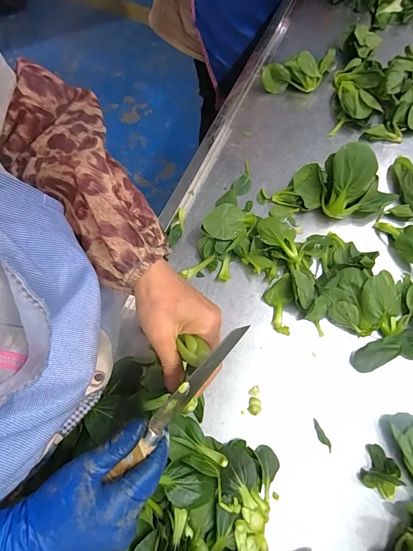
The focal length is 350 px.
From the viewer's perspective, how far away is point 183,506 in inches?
14.05

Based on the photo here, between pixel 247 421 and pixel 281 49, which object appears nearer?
pixel 247 421

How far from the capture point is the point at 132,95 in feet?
5.85

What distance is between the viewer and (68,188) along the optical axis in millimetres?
309

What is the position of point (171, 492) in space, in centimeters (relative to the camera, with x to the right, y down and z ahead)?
(-3.6, 22.2, 35.6)

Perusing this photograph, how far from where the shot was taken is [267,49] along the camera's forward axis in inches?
24.85

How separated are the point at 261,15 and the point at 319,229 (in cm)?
50.3

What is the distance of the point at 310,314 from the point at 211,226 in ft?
0.58

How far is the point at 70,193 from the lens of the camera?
0.31 m

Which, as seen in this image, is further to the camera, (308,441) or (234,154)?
(234,154)

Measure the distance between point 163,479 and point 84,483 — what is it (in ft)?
0.43

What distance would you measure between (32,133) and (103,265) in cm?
12.9

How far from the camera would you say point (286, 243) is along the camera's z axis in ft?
1.54

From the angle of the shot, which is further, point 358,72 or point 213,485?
point 358,72

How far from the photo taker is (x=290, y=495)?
389 millimetres

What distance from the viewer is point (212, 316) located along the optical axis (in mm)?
299

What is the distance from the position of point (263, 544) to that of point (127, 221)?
0.35 metres

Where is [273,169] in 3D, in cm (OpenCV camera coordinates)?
(10.6, -17.0, 55.5)

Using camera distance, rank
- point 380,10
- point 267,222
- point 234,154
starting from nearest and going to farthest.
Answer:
point 267,222 → point 234,154 → point 380,10

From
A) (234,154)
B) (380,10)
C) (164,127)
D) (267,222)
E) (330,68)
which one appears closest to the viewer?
(267,222)

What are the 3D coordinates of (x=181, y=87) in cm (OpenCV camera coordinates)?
(-12.1, -90.0, 167.0)

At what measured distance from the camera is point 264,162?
1.843 feet

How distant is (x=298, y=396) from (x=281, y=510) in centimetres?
12.3
